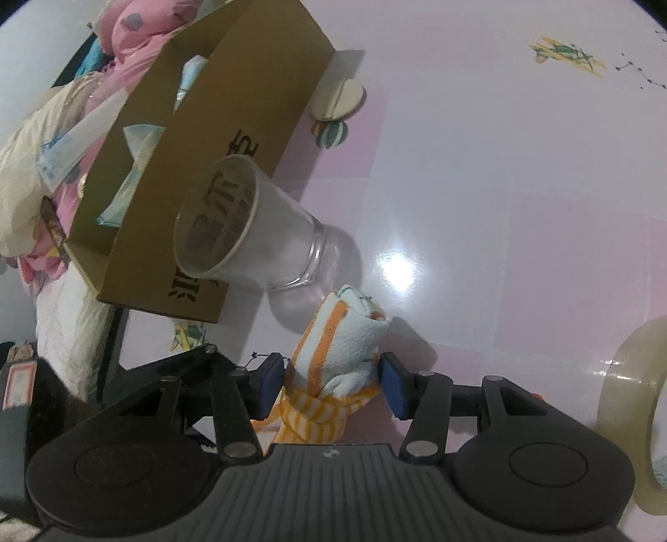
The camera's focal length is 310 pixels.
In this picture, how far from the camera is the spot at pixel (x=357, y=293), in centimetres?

The depth is 13.0 centimetres.

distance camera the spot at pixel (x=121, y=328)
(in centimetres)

35.2 centimetres or so.

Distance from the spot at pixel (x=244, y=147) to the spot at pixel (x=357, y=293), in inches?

About 6.5 inches apart.

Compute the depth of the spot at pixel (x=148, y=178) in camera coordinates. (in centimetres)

Maybe 16.3 centimetres.

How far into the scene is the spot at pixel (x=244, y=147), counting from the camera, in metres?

The camera is 0.222 metres from the spot at pixel (x=244, y=147).

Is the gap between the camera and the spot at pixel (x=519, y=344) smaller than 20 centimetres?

yes

